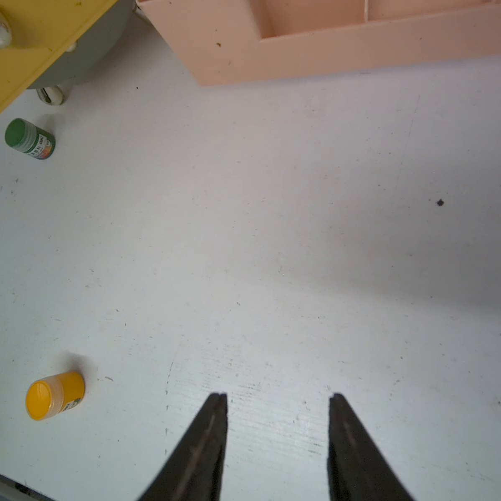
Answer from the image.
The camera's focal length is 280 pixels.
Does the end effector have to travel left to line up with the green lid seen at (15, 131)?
yes

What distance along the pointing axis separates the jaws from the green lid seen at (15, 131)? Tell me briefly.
About 10.7 in, forward only.

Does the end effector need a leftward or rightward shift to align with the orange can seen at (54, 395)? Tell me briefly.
I'm going with left.

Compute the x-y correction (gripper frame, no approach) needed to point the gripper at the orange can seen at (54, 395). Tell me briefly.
You'd move 7.8 in left and 5.5 in down.

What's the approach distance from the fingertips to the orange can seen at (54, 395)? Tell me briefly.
4.3 in or so.

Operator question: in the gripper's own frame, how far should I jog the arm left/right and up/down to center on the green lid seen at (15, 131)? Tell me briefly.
Move 11.4 in left and 2.3 in up.

